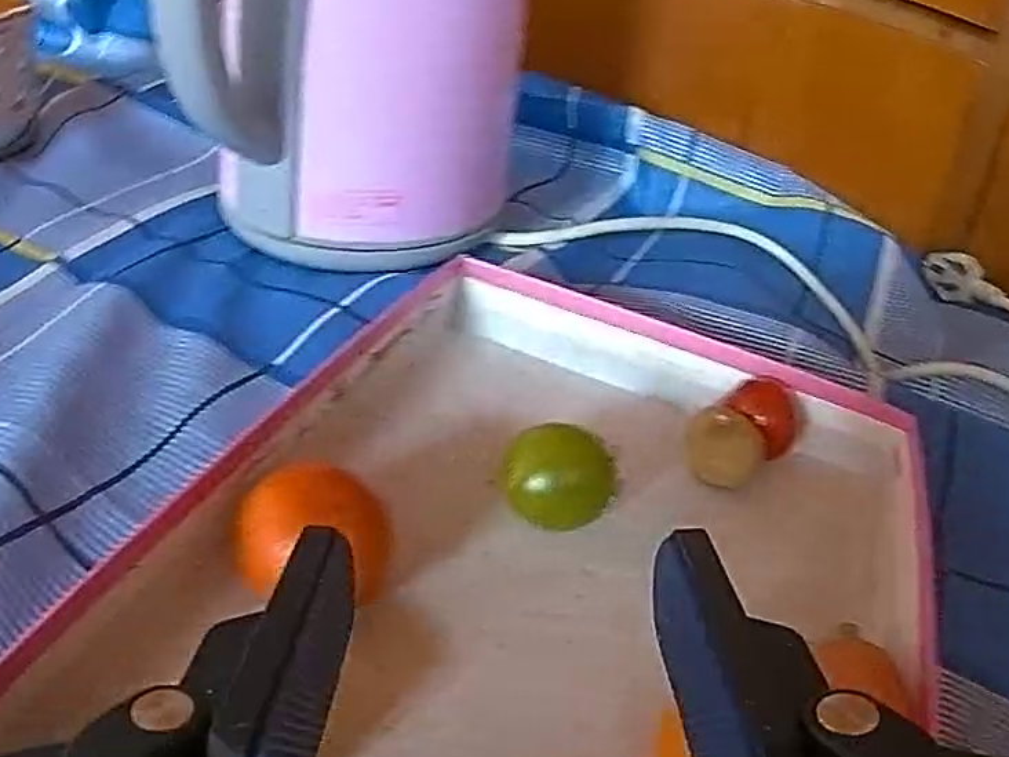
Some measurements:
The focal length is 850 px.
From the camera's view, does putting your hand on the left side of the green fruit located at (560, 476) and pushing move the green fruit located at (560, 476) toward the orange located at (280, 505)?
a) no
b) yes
a
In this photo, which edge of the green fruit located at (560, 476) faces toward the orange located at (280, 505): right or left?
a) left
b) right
a
